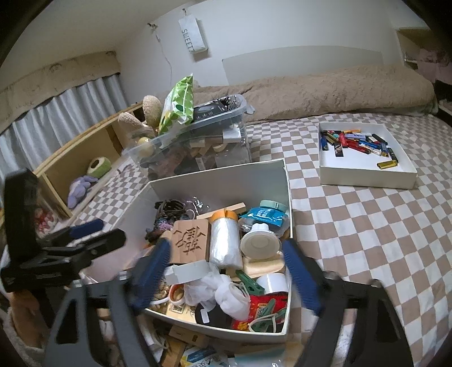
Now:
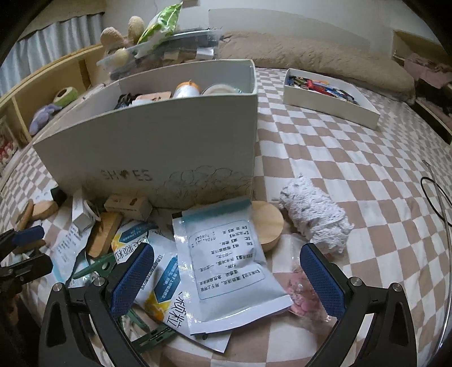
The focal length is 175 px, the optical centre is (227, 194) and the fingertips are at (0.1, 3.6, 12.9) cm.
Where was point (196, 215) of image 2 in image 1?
[246, 357]
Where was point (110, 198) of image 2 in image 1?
[173, 330]
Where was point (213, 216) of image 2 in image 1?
[258, 359]
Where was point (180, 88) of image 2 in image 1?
[217, 223]
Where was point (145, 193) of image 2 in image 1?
[203, 333]
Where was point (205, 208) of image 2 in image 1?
[252, 353]
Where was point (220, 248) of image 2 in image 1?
out of view
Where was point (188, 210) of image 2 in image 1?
[239, 353]
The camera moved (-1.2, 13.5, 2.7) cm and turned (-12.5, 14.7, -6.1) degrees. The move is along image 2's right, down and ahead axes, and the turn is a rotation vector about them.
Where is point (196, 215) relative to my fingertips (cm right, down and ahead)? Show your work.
Same point in image 1: (246, 357)
Lens distortion: too large to triangulate
Depth by eye ~ 13.9 cm
Right of the camera = (x - centre x) * depth / focal length = (196 - 227) * 13.9 / 175 = -2.5 cm
Down from the camera = (y - centre y) * depth / focal length = (215 - 194) * 13.9 / 175 = 1.7 cm
Offset = (right, down, depth) - fingertips = (-2.5, 1.7, 13.9) - (0.1, 3.6, 12.9) = (-2.6, -1.9, 1.0) cm
Would the fingertips close on that exact spot? maybe
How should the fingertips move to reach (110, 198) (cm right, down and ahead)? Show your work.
Same point in image 1: (173, 330)
Lens distortion: too large to triangulate
Depth by eye ~ 16.5 cm
Right of the camera ~ -13.2 cm
Down from the camera ~ 0.5 cm
Offset = (right, down, depth) - fingertips = (-13.2, 0.5, 16.5) - (0.1, 3.6, 12.9) = (-13.3, -3.1, 3.6) cm
Would the fingertips close on that exact spot? no
